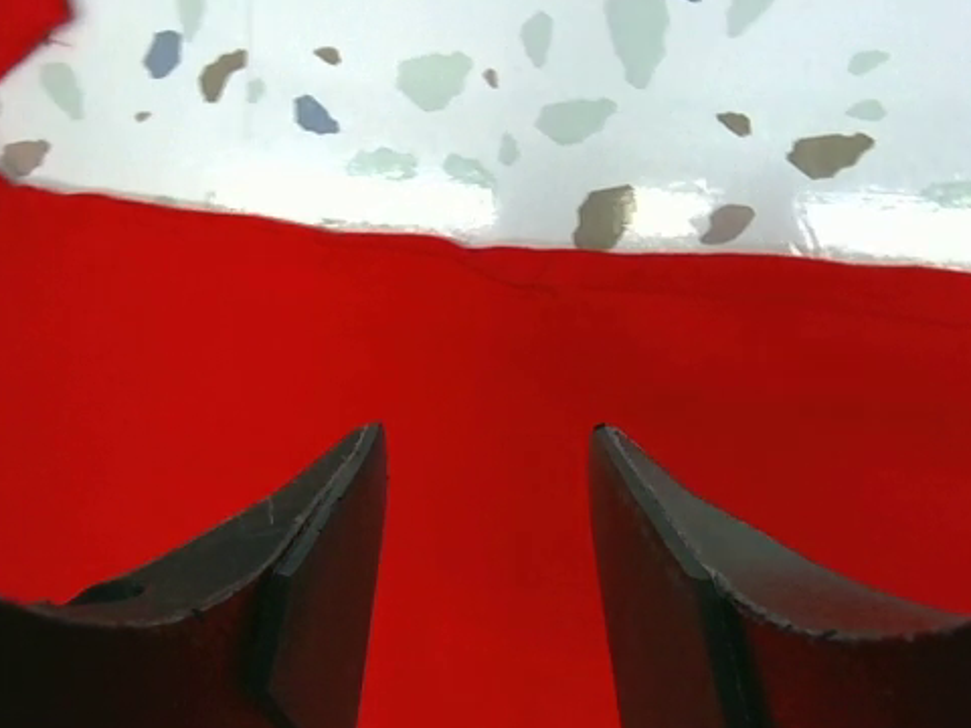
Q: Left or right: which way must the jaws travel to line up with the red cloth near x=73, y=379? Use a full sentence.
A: The side of the gripper that the red cloth near x=73, y=379 is on is the left.
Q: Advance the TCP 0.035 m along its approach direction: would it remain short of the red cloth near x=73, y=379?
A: yes
